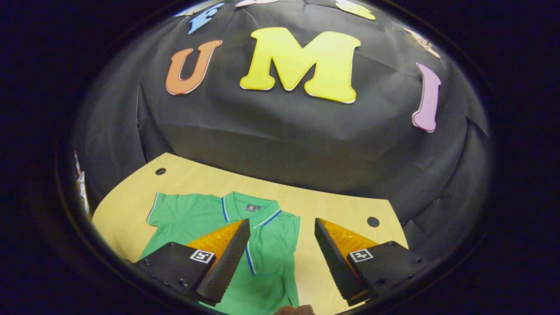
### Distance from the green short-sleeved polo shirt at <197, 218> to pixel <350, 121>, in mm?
540 millimetres

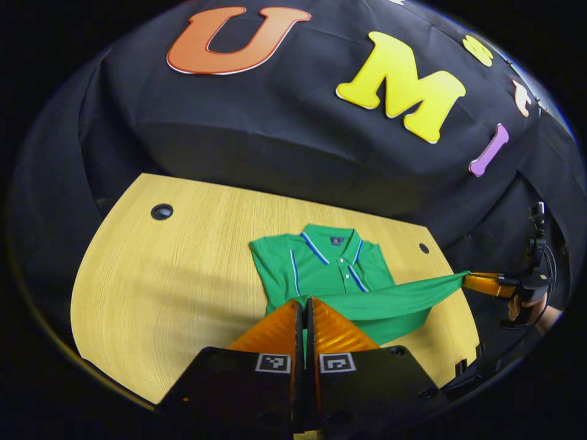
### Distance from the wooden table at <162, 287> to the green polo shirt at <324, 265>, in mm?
322 millimetres

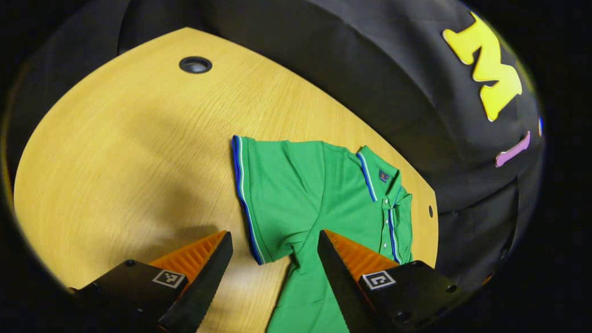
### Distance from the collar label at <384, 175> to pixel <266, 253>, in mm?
300 millimetres

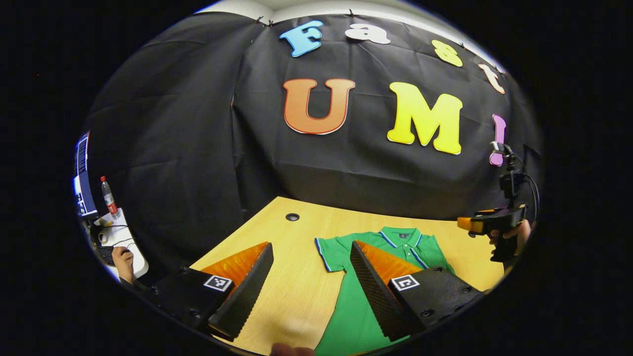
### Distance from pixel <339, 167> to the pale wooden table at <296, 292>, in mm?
498 millimetres

